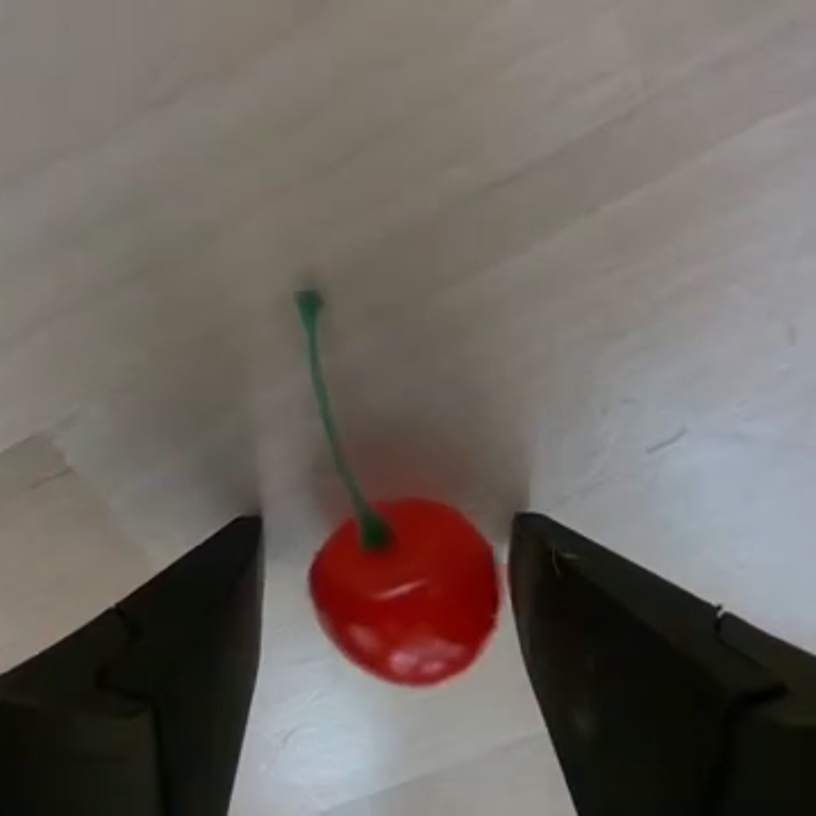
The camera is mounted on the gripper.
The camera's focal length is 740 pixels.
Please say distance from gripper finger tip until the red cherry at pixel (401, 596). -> 2.0 centimetres
